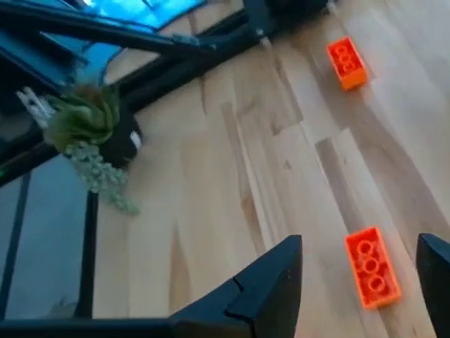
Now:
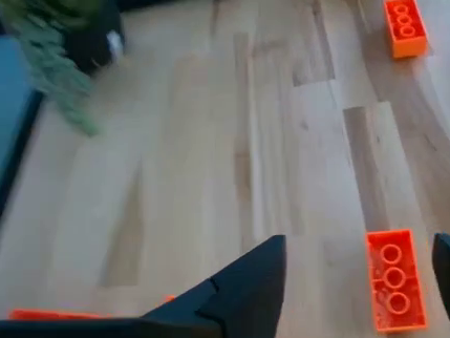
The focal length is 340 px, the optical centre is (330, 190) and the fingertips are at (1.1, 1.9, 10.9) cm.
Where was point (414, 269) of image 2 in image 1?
[384, 255]
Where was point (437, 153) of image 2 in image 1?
[393, 159]
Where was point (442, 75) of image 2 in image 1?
[385, 92]
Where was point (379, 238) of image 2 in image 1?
[354, 238]
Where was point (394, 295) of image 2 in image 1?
[373, 278]
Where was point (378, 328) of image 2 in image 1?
[365, 304]
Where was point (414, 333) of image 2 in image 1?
[396, 303]
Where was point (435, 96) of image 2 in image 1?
[383, 112]
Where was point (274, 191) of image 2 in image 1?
[276, 223]
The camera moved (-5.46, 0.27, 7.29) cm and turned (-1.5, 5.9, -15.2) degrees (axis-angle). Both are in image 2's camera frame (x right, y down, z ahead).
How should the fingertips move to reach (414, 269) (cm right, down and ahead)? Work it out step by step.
Same point in image 1: (384, 255)
Lens distortion: small
Without the rotation = (384, 255) rotated by (1.5, -5.9, 15.2) degrees = (331, 253)
Parallax in x = 331 - 414 = -83 px
Pixels from centre = 331 - 330 = 1 px
Depth = (focal length · move right - pixels from centre · move ahead) / parallax = (340 · (-5.46) - 1 · 7.29) / (-83) = (-1856.4 - 7.29) / (-83) = -1863.69 / (-83) = 22.5 cm
Right of the camera = (x - centre x) · depth / focal length = (414 - 330) · 22.5 / 340 = 5.6 cm
Down from the camera = (y - centre y) · depth / focal length = (269 - 190) · 22.5 / 340 = 5.2 cm
Offset = (right, down, depth) - fingertips = (5.6, 5.2, 22.5) - (1.1, 1.9, 10.9) = (4.5, 3.3, 11.6) cm
Would the fingertips close on that exact spot? no
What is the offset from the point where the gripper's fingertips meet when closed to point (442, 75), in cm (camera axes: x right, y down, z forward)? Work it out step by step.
Same point in image 1: (385, 92)
Lens distortion: small
Without the rotation = (385, 92) rotated by (1.5, -5.9, 15.2) degrees = (375, 97)
Parallax in x = 375 - 442 = -67 px
Pixels from centre = 375 - 330 = 45 px
Depth = (focal length · move right - pixels from centre · move ahead) / parallax = (340 · (-5.46) - 45 · 7.29) / (-67) = (-1856.4 - 328.05) / (-67) = -2184.45 / (-67) = 32.6 cm
Right of the camera = (x - centre x) · depth / focal length = (442 - 330) · 32.6 / 340 = 10.7 cm
Down from the camera = (y - centre y) · depth / focal length = (75 - 190) · 32.6 / 340 = -11.0 cm
Offset = (right, down, depth) - fingertips = (10.7, -11.0, 32.6) - (1.1, 1.9, 10.9) = (9.6, -12.9, 21.7) cm
Would the fingertips close on that exact spot? no
